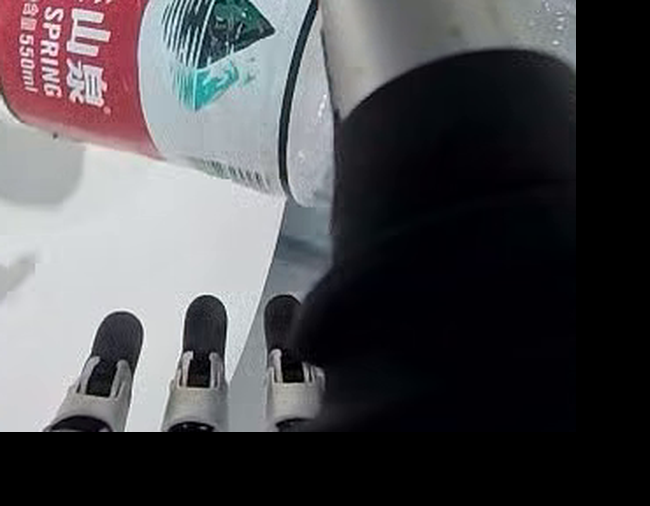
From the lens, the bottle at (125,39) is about 13.3 cm away.
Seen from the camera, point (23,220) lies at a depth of 21.6 cm.
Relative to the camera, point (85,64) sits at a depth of 13.9 cm.
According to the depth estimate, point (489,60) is 6.0 cm from the camera.
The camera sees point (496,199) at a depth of 5.2 cm.
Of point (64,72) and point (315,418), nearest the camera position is point (315,418).
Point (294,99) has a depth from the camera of 12.1 cm.
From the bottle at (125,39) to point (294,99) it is 4.9 cm.
